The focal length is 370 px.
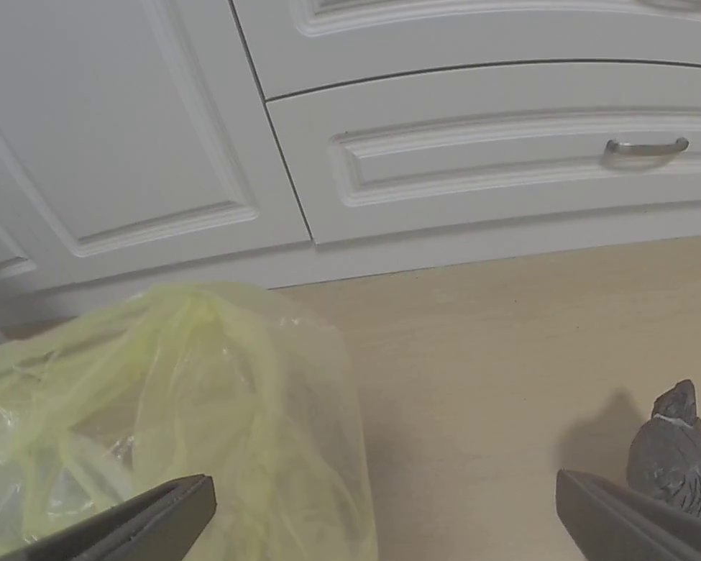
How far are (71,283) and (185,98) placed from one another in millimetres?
390

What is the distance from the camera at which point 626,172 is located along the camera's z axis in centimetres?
35.9

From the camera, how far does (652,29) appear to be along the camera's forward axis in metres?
0.242

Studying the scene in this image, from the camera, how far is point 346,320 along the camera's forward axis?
47.0 cm

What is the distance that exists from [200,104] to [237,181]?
9.3cm

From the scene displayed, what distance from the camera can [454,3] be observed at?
259mm

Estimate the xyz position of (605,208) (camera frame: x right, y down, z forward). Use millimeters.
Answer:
(323, -95, 407)

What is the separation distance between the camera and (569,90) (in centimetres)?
30.2

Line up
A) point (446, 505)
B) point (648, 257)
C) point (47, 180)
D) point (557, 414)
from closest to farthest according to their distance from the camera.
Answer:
point (446, 505)
point (557, 414)
point (47, 180)
point (648, 257)

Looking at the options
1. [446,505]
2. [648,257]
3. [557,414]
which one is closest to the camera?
[446,505]

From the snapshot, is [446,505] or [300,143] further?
[300,143]

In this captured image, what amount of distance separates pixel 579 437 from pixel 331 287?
356mm

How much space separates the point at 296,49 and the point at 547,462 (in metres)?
0.436

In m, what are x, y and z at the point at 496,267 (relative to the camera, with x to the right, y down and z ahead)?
(0.195, -0.019, 0.474)

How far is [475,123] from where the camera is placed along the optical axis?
338mm

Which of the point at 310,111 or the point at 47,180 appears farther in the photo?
the point at 47,180

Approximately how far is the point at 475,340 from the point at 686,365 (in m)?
0.250

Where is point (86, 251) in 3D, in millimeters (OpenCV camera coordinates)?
(-382, -44, 475)

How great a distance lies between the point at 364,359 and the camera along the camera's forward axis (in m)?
0.424

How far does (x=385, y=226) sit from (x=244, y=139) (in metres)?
0.186

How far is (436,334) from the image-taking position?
1.397ft

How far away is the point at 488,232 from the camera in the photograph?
44.8 centimetres

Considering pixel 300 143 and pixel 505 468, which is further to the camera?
pixel 300 143
